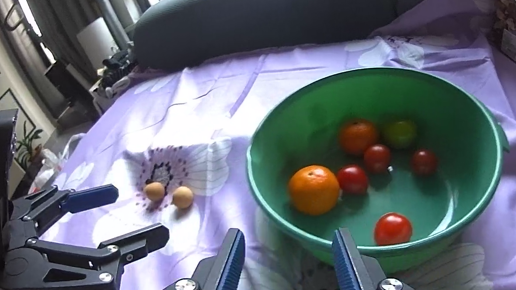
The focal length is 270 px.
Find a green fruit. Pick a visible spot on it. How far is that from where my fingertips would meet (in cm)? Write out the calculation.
Where the fingertips would meet: at (292, 239), depth ≈ 12.9 cm
Green fruit: at (400, 134), depth ≈ 25.6 cm
Forward = object depth - fingertip depth = 25.6 - 12.9 = 12.7 cm
Right of the fingertips ≈ 11.0 cm
Down from the fingertips ≈ -6.7 cm
Distance = √(forward² + right² + down²) = √(12.7² + 11.0² + (-6.7)²) = 18.1 cm
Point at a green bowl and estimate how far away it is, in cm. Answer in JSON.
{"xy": [298, 134], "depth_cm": 28.0}
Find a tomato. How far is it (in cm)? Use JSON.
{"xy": [392, 229], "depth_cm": 18.9}
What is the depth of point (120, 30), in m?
1.045
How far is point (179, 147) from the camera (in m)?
0.339
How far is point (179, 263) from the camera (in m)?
0.237
